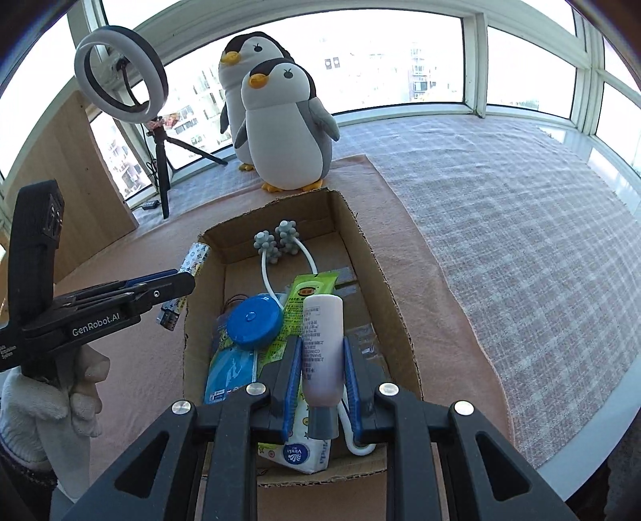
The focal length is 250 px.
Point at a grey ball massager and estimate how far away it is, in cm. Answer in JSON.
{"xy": [288, 231], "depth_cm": 25.7}
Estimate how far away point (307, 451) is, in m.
0.137
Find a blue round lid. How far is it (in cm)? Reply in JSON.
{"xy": [253, 321], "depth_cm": 19.3}
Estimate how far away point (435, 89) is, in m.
0.481
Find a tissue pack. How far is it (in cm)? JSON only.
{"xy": [301, 453], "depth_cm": 13.8}
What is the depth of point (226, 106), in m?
0.393
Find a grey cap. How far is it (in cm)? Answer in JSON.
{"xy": [324, 423], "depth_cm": 10.0}
